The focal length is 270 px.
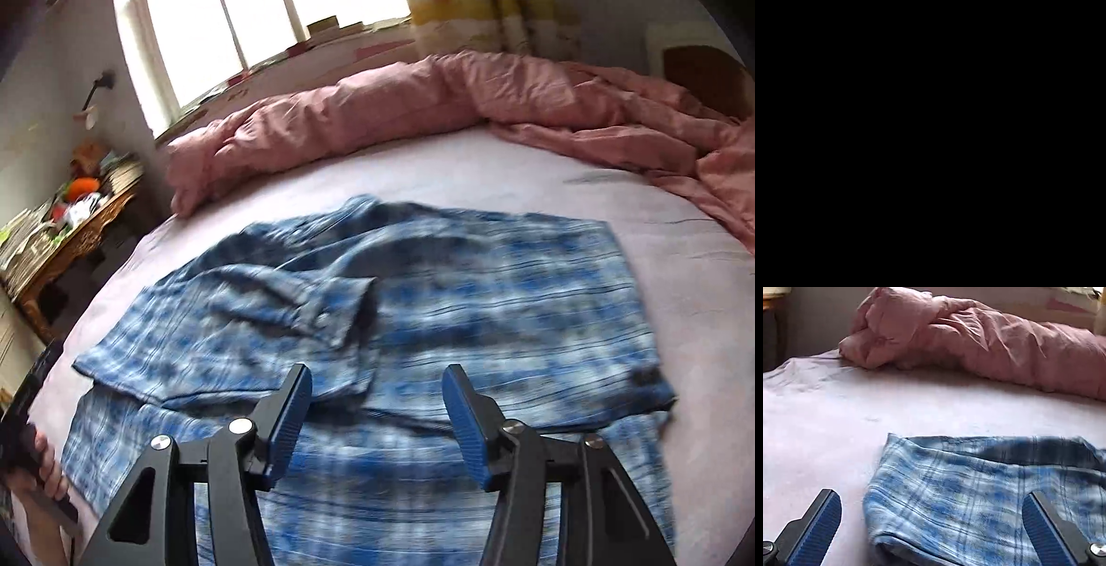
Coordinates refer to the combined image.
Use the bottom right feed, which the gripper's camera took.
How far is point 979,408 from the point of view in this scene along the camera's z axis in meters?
0.524

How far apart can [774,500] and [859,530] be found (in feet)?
0.303

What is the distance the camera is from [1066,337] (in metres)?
0.695

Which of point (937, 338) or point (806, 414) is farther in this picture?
point (937, 338)

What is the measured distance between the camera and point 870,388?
0.551m

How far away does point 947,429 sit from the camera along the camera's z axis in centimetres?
41.9

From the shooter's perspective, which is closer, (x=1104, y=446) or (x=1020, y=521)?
(x=1020, y=521)

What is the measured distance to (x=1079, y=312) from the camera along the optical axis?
34.97 inches

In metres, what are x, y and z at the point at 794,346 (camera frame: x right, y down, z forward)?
(-0.660, -0.375, 1.118)

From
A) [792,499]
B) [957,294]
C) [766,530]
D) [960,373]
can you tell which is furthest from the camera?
[957,294]

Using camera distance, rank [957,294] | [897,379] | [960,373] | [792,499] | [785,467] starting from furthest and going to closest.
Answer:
[957,294] > [960,373] > [897,379] > [785,467] > [792,499]

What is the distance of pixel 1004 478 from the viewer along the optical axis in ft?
0.990

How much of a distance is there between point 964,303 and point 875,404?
484mm

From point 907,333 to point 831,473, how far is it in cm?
46.7

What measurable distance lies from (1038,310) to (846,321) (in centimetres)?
79.3

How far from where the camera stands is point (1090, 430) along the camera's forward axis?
19.62 inches

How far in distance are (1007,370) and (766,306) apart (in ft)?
3.274

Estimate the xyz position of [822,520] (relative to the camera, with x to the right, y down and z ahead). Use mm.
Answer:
(-42, 36, 92)

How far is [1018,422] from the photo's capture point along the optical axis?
48.8 cm

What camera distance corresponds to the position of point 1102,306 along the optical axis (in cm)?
80.7

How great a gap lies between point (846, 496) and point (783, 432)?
0.544ft

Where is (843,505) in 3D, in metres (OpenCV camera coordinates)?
(-0.086, 0.076, 0.239)
